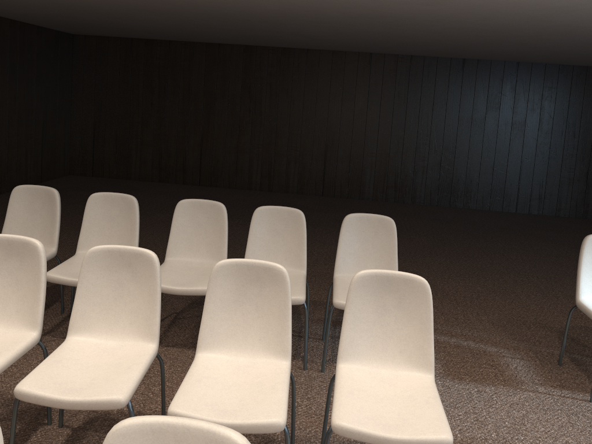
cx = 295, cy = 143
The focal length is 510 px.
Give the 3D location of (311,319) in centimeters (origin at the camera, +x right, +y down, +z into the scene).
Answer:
(12, 133, 382)

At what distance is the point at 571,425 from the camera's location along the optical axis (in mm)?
2739

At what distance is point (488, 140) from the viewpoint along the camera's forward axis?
831 centimetres

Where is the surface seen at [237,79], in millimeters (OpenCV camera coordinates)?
(-983, -1087, 8571)

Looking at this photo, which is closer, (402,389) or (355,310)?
(402,389)

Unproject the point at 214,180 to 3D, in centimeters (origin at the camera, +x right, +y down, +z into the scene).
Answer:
(-140, 63, 876)

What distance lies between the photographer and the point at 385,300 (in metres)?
2.34

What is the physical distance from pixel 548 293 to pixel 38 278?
4.31 meters

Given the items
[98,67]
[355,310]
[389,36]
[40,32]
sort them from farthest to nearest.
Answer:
[98,67], [40,32], [389,36], [355,310]

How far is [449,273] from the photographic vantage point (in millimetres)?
5102

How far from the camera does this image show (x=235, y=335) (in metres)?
2.33

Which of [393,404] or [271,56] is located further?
[271,56]

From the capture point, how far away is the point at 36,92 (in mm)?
7820

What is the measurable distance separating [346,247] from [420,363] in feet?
4.09

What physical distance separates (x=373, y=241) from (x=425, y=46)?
4172mm

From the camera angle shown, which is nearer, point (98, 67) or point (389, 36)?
point (389, 36)

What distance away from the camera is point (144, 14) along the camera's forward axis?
18.6 ft

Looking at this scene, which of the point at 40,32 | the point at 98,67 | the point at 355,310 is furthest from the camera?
the point at 98,67

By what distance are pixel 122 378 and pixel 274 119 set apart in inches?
262

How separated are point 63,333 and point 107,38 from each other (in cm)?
639

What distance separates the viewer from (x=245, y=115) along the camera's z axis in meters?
8.62

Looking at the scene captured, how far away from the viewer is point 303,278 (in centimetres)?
334

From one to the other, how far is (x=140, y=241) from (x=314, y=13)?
3.00m
